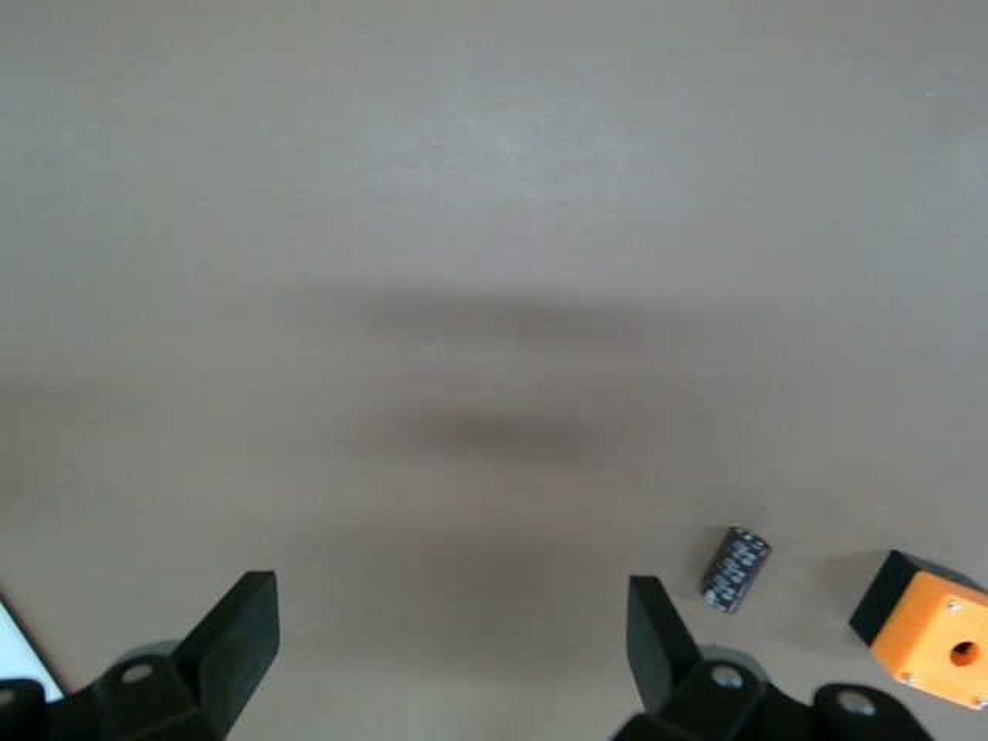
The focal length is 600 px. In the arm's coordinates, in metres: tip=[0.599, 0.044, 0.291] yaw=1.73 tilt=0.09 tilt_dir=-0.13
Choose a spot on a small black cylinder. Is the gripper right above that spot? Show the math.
Small black cylinder: at (737, 568)
Going straight down, the gripper lands at: (489, 372)
Error right in the image ≈ 0.188 m
Error up in the image ≈ -0.152 m
Image right, in the arm's axes = (cos(yaw), sin(yaw)) = (cos(1.73), sin(1.73)) = (-0.159, 0.987)
Image up, in the arm's axes = (-sin(yaw), cos(yaw)) = (-0.987, -0.159)
Move = error right × image right + error up × image up = 0.188 × (-0.159, 0.987) + (-0.152) × (-0.987, -0.159) = (0.120, 0.210) m
New position = tip + move = (0.599, 0.044) + (0.120, 0.210) = (0.719, 0.254) m
Length of the move = √(0.120² + 0.210²) = 0.242 m
Lined up (within 0.02 m)? 0.242 ≥ 0.02, so no
